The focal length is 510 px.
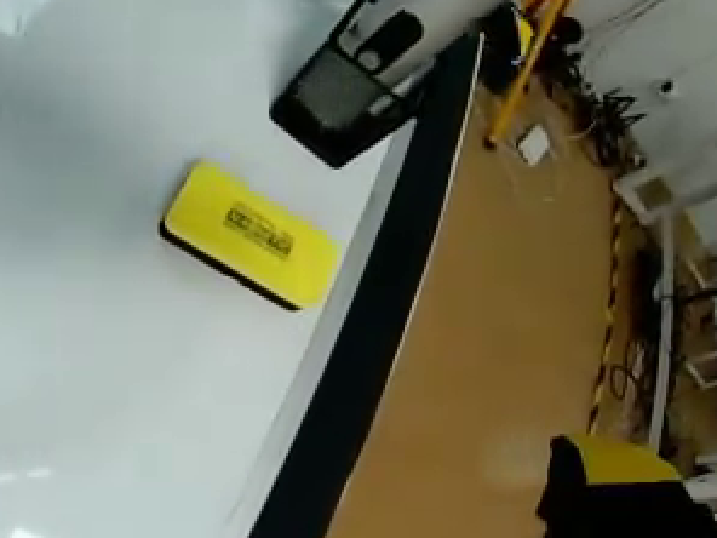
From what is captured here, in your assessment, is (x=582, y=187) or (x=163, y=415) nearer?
(x=163, y=415)

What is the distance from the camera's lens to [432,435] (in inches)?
54.62

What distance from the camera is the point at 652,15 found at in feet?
6.58

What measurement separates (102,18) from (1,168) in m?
0.14

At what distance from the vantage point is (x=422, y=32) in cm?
27.3

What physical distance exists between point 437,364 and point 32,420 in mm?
1299

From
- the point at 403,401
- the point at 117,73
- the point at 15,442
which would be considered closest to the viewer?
the point at 15,442

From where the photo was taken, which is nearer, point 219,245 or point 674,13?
point 219,245

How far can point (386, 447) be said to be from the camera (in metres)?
1.29

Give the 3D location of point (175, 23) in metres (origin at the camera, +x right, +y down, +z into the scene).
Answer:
(-0.134, -0.187, 0.338)

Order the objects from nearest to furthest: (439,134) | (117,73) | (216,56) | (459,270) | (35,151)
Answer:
1. (35,151)
2. (117,73)
3. (216,56)
4. (439,134)
5. (459,270)

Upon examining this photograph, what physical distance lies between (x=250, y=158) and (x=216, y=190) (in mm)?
57

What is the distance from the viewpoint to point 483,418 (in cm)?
150.8

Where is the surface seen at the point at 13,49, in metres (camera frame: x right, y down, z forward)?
(-0.228, -0.146, 0.262)

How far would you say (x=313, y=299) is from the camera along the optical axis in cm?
32.0

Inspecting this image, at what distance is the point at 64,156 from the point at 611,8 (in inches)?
101.88

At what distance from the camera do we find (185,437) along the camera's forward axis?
0.28 meters

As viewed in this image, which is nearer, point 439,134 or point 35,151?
point 35,151

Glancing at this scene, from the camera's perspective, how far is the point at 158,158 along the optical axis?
30.8cm

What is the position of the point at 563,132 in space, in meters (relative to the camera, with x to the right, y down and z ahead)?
(0.978, -0.605, 2.199)

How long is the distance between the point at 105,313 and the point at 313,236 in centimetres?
13.9

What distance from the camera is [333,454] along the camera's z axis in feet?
1.09
